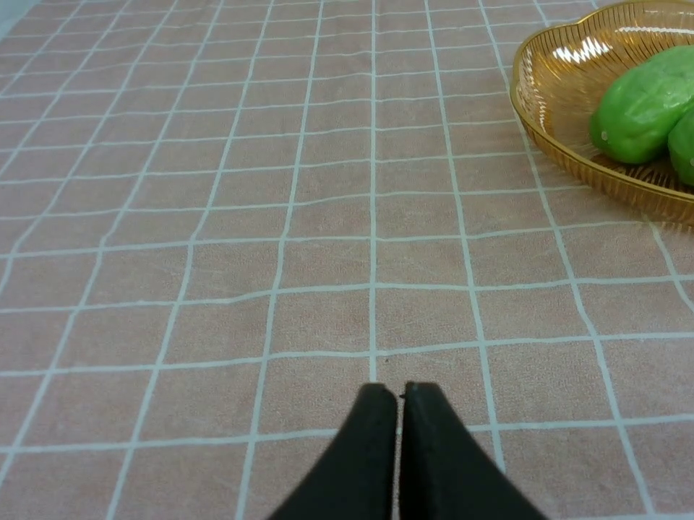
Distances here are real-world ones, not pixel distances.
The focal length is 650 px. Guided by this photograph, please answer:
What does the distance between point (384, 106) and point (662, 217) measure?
20.0cm

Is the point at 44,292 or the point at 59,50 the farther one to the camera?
the point at 59,50

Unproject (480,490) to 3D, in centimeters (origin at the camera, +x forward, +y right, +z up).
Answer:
(7.9, 1.6, -2.8)

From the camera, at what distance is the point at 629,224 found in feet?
1.089

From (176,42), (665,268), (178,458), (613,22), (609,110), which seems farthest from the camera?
(176,42)

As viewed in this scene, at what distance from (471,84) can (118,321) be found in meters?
0.290

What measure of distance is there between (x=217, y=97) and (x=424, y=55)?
16.1 centimetres

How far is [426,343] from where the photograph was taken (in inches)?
11.19

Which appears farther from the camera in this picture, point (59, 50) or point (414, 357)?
point (59, 50)

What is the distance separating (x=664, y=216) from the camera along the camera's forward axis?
328 millimetres

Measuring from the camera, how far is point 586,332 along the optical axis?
0.281 m

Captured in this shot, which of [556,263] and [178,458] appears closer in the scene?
[178,458]

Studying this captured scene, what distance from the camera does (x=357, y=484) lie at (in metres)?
0.081

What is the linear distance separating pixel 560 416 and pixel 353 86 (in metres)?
0.303

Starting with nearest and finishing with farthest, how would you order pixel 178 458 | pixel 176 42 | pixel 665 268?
pixel 178 458, pixel 665 268, pixel 176 42

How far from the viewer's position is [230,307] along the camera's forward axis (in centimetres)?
31.4

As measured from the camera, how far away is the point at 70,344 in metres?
0.306

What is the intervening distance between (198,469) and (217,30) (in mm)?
429

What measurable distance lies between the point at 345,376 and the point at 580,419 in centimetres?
9.6

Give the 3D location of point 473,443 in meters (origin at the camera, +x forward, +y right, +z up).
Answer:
(0.091, 0.018, -0.026)

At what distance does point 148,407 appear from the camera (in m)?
0.275

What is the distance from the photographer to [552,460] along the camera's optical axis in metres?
0.238

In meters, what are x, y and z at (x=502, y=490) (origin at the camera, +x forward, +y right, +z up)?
(0.079, 0.019, -0.028)
